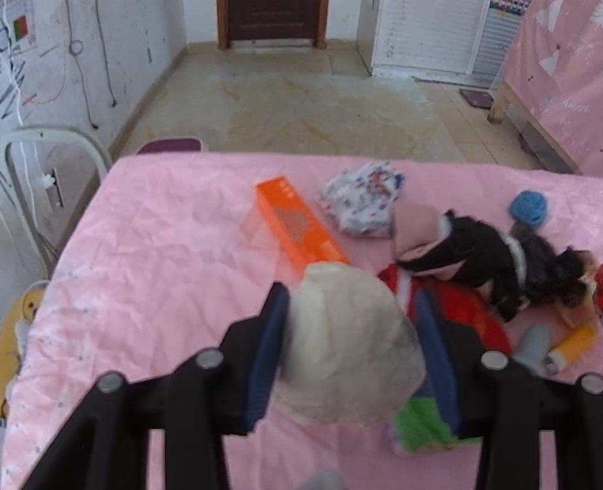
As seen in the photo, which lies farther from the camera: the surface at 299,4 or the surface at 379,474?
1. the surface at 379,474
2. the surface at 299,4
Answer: 2.
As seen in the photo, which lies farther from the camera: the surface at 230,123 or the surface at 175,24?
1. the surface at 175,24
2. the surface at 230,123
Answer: 1.
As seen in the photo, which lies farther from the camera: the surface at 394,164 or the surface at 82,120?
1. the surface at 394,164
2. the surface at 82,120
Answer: 2.
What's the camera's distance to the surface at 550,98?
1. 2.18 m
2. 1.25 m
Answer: 2.
